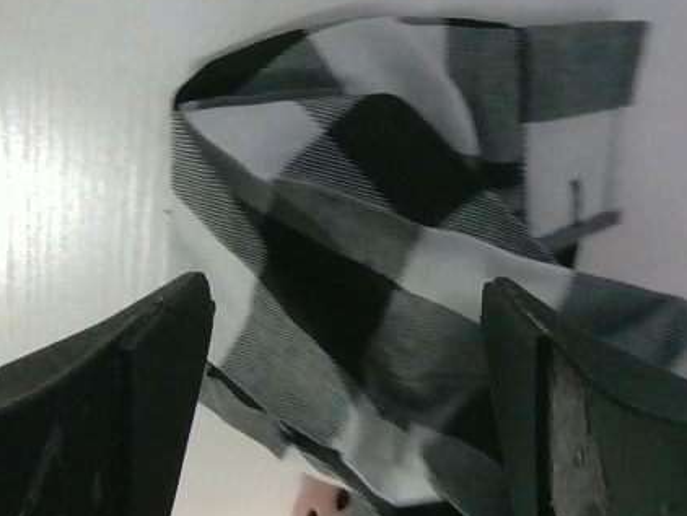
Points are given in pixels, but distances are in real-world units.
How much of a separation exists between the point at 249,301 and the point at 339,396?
0.034m

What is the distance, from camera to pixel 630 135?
0.207 metres

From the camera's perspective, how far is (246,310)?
0.566 feet

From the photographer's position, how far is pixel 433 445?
0.485 ft

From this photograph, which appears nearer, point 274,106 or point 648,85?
point 274,106

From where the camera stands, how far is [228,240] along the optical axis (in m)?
0.167

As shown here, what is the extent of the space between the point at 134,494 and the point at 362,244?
0.257 ft

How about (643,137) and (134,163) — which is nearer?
(134,163)

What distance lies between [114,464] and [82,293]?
11.9 cm

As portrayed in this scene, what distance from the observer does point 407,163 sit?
165 millimetres

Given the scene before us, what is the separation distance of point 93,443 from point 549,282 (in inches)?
4.26

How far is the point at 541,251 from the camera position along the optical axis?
6.50 inches

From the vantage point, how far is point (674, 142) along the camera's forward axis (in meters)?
0.212

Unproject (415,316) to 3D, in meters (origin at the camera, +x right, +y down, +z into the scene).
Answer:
(0.018, 0.014, 0.158)

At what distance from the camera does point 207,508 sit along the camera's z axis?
0.889ft

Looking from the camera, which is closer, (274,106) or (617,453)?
(617,453)

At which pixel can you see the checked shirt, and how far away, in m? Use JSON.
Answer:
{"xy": [376, 161], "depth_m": 0.163}

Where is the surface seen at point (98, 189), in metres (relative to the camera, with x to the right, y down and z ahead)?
(-0.071, -0.020, 0.186)
